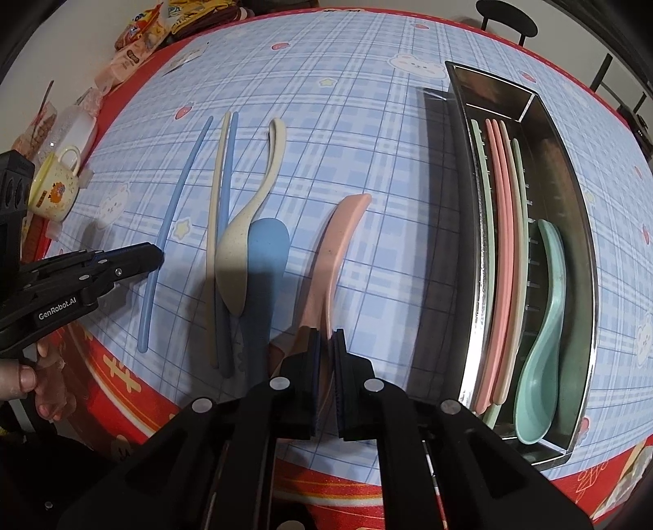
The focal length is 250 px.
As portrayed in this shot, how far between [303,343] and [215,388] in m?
0.07

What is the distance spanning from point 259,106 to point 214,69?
168mm

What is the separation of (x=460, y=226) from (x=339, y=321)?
3.77 inches

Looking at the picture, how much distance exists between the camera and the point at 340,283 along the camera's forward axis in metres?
0.14

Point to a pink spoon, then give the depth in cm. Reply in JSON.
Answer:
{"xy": [338, 241], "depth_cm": 14.1}

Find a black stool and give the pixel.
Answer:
[506,20]

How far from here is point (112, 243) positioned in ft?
0.60

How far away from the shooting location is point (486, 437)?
0.05 m

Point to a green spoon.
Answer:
[541,380]

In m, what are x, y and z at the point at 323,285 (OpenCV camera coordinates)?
(-0.001, 0.008, 0.134)

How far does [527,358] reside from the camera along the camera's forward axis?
0.10m

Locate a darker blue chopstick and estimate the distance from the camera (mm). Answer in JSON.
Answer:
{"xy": [226, 183], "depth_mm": 174}

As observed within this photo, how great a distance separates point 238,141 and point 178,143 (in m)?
0.08

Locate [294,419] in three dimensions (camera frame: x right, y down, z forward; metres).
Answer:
(-0.009, 0.046, 0.067)

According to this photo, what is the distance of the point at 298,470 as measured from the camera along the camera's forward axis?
11.6 cm

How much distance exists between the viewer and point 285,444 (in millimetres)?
121

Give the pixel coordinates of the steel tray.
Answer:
[567,183]

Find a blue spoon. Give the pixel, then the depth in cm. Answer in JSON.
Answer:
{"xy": [267, 248], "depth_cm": 14.1}

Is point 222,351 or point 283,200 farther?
point 283,200

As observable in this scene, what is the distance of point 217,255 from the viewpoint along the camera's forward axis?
0.446 ft

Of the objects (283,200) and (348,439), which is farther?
(283,200)

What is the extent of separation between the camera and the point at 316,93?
0.628ft

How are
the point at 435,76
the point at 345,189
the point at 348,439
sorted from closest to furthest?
the point at 348,439 < the point at 345,189 < the point at 435,76
